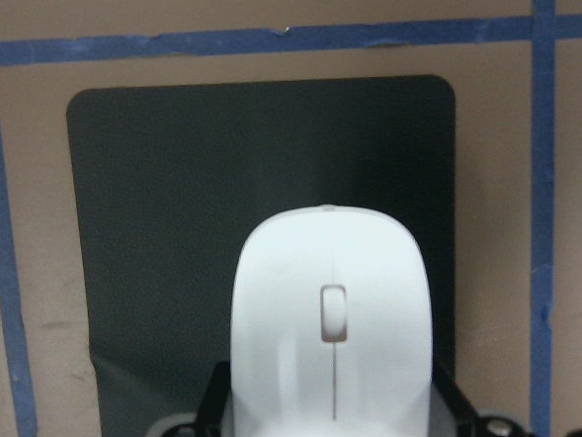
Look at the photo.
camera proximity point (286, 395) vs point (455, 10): point (286, 395)
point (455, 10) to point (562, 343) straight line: 147 millimetres
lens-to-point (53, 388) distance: 201 millimetres
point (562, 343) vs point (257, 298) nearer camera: point (257, 298)
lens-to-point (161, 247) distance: 191 millimetres
